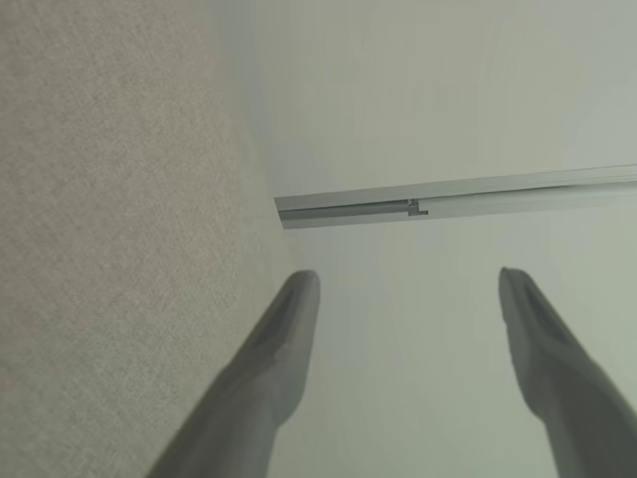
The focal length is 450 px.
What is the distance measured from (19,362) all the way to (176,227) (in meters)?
0.106

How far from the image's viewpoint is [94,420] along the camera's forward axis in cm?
19.2

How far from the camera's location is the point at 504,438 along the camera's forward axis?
3.508ft

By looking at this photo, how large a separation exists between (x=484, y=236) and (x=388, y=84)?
312 millimetres

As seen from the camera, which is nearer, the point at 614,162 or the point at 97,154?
the point at 97,154

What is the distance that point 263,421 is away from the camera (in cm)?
7.6

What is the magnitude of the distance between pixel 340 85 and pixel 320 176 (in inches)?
5.88

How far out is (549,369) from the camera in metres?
0.070

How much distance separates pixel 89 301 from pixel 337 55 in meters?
0.510

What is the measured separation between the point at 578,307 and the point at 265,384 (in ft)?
2.919

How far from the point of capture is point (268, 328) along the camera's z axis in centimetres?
9.1

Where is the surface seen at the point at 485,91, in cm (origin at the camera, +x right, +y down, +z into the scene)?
(23.2, -20.8, 60.6)

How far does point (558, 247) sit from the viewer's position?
0.736 metres

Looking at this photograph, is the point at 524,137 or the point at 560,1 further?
the point at 524,137

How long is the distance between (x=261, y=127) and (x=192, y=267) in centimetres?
46.3

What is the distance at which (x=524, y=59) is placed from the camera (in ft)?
1.872

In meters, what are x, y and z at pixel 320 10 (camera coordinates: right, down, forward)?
(0.004, -0.287, 0.585)

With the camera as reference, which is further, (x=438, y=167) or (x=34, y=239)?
(x=438, y=167)

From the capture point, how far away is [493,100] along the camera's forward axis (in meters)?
0.611

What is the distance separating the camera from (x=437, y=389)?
99.4cm

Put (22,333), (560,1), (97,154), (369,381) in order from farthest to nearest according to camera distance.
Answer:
(369,381), (560,1), (97,154), (22,333)

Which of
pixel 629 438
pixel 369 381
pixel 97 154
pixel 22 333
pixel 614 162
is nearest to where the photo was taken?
pixel 629 438

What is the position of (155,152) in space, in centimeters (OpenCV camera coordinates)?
(-8.0, -4.4, 25.0)
